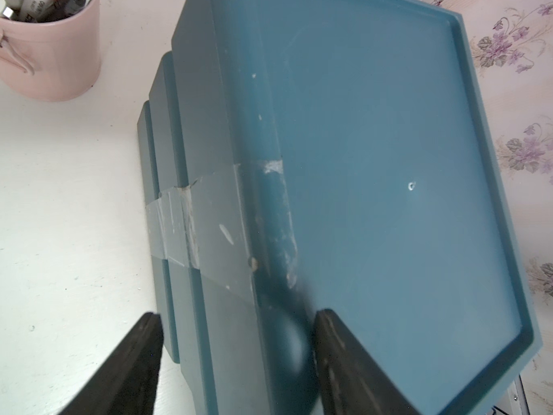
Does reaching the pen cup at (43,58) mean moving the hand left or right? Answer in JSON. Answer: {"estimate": "left"}
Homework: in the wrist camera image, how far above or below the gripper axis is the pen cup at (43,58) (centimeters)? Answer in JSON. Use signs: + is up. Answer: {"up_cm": 7}
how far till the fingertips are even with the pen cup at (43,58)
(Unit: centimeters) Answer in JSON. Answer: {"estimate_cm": 15}
